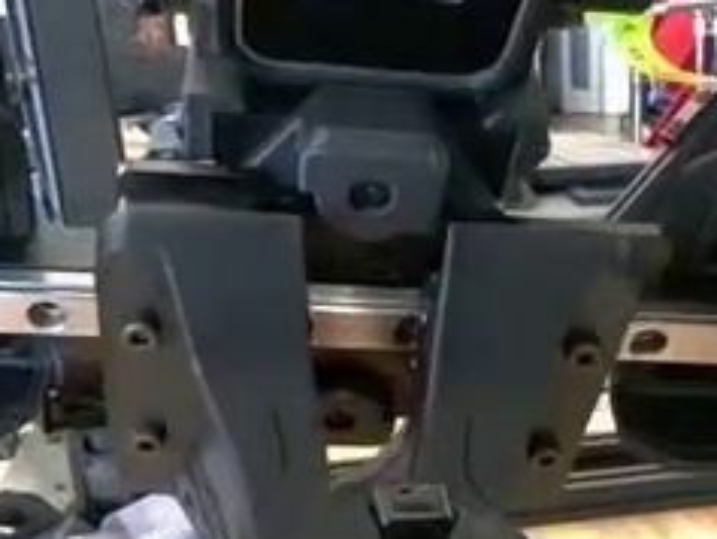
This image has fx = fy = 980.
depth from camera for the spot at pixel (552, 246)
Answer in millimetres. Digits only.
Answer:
154
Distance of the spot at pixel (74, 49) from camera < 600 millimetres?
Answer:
Yep
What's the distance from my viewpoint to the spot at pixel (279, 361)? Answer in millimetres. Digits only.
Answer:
148
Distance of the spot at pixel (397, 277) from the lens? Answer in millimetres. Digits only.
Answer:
162
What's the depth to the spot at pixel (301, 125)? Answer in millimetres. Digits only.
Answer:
157
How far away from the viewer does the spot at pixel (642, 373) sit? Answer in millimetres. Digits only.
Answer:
178
